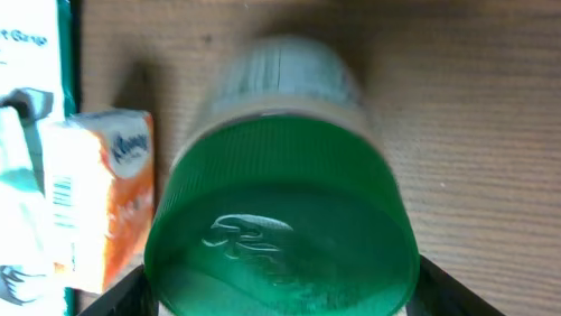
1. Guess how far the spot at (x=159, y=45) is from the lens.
177 millimeters
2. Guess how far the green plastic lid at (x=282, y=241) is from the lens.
82 millimeters
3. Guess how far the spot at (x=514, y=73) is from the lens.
157 millimeters
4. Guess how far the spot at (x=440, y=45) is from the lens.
159 millimeters
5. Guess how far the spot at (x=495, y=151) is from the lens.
166 millimeters
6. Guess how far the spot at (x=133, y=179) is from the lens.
165 millimeters
